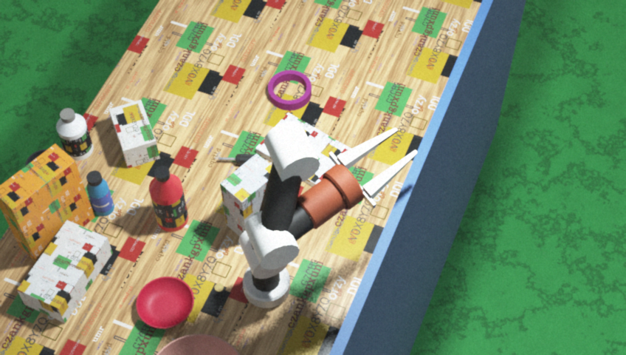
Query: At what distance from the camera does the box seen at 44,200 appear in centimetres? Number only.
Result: 199
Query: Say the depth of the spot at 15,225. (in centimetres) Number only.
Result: 200
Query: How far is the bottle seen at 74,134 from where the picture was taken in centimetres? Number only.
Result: 217
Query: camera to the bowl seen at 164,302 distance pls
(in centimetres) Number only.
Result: 205
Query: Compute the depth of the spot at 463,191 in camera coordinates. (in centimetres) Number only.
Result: 293
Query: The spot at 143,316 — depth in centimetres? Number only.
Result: 201
